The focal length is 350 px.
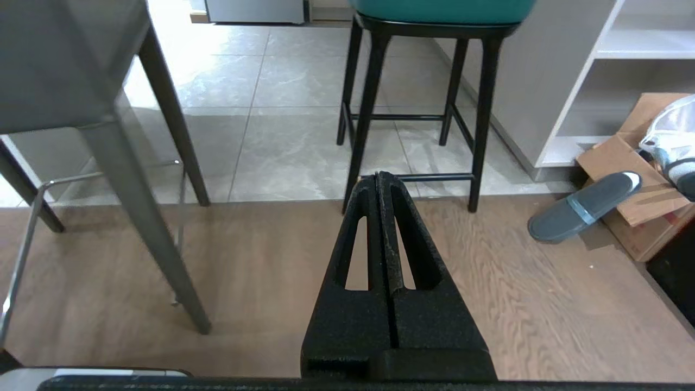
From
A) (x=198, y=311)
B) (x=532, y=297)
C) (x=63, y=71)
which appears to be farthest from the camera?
(x=532, y=297)

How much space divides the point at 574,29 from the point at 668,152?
421mm

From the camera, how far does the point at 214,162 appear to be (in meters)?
1.244

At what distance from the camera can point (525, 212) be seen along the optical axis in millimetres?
1122

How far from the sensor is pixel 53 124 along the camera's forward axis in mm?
409

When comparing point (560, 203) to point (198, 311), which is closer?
point (198, 311)

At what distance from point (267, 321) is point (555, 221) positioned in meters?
0.832

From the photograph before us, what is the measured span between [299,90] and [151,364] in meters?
1.284

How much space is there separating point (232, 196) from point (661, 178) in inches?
47.05

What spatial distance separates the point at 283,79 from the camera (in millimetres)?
1759

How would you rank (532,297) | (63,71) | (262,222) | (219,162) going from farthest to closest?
(219,162)
(262,222)
(532,297)
(63,71)

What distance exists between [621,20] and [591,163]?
47.4cm

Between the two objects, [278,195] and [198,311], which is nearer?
[198,311]

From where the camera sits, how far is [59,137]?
43.05 inches

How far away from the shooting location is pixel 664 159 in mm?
932

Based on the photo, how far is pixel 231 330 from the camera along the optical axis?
803 millimetres

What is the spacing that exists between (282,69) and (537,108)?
4.153ft

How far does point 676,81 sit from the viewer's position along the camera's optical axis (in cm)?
123.0

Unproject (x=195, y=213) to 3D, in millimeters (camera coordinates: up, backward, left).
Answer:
(-49, -1062, 459)

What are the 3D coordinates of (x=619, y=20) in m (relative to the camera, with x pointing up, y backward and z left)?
(0.561, -1.097, -0.862)

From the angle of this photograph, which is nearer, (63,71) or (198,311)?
(63,71)

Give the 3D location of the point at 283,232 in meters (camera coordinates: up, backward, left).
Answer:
(-0.100, -1.021, 0.185)

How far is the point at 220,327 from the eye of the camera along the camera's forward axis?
80.8cm
